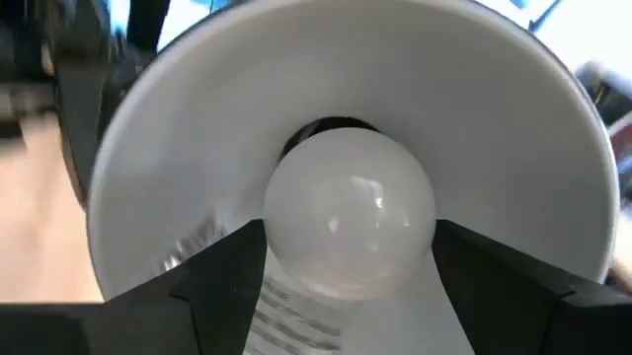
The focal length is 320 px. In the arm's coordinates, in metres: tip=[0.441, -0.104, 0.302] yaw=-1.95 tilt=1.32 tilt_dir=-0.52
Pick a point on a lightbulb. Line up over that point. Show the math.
Lightbulb: pixel (348, 214)
Spot straight below the gripper: (352, 233)
Offset right in the picture ≈ -0.010 m
Offset up in the picture ≈ -0.007 m (measured in the arm's xy plane; from this camera angle, the point appears above the landing spot)
Picture right, in the arm's axes = (cos(yaw), sin(yaw)) = (cos(-1.95), sin(-1.95)) = (-0.370, -0.929)
Picture up, in the arm's axes = (-sin(yaw), cos(yaw)) = (0.929, -0.370)
Move = offset right · picture right + offset up · picture up = -0.010 · (-0.370, -0.929) + (-0.007) · (0.929, -0.370) = (-0.003, 0.012) m
Goal = tip + move = (0.441, -0.104) + (-0.003, 0.012) = (0.438, -0.092) m
Distance to move = √((-0.003)² + 0.012²) = 0.012 m
Lined up before the move (within 0.02 m)? 0.012 < 0.02, so yes
